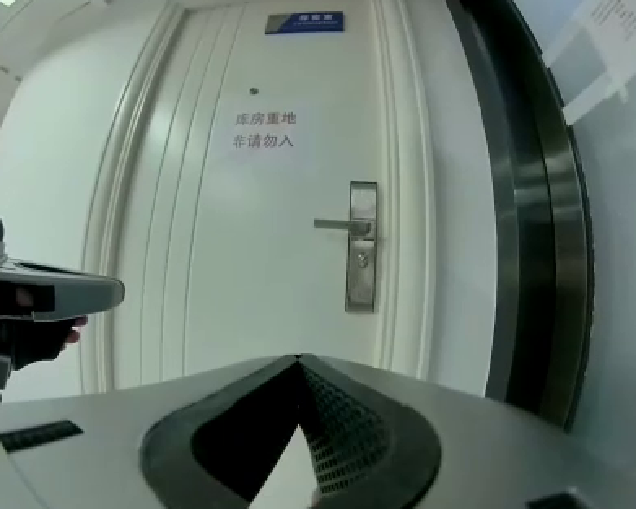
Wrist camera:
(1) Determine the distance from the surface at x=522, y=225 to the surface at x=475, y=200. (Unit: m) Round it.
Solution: Around 0.13 meters
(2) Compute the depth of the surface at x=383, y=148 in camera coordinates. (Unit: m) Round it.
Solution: Around 0.62 meters
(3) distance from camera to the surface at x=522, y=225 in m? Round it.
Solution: Around 0.49 meters
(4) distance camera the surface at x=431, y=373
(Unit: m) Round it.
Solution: Around 0.54 meters
